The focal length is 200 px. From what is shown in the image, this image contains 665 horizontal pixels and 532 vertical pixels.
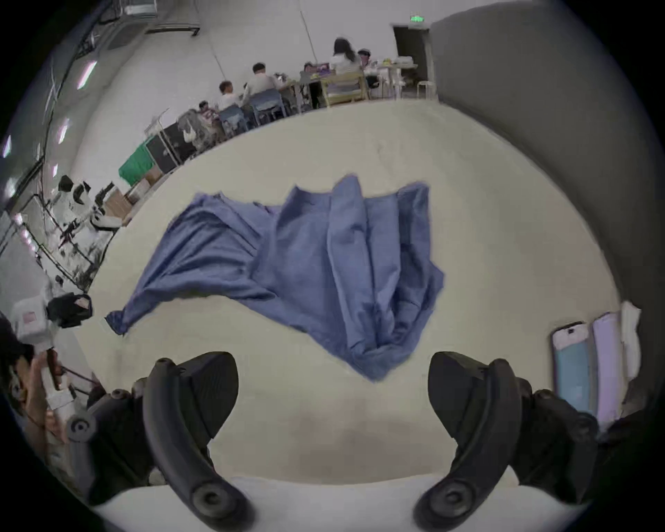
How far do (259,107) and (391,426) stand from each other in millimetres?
3438

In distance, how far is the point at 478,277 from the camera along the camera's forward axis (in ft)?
0.632

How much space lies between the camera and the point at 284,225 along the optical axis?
286 millimetres

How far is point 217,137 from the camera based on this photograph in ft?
9.575

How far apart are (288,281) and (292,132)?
0.745m

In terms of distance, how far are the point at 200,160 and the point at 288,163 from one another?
989 millimetres

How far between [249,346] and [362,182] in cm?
32.3

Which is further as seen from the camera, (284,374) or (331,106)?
(331,106)

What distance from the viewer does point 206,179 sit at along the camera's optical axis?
2.034ft

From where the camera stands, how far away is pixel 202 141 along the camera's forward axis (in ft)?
8.859

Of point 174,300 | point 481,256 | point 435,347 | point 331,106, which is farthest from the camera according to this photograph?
point 331,106

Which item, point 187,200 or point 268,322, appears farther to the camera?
point 187,200

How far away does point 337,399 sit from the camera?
0.159 m

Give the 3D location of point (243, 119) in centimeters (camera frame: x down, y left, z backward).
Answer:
(-247.9, 150.1, -250.7)

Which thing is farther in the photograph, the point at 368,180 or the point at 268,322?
the point at 368,180

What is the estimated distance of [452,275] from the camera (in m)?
0.203

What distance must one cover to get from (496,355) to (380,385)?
0.406ft

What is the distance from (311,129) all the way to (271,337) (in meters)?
0.779

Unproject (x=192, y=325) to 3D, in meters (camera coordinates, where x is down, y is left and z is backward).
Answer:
(0.087, 0.207, -0.235)

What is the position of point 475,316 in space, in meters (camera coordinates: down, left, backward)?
(0.053, -0.152, -0.169)

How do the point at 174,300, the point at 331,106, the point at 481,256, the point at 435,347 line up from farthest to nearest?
the point at 331,106
the point at 174,300
the point at 481,256
the point at 435,347

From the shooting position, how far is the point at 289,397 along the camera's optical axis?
0.167 meters

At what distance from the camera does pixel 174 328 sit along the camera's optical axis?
237 mm
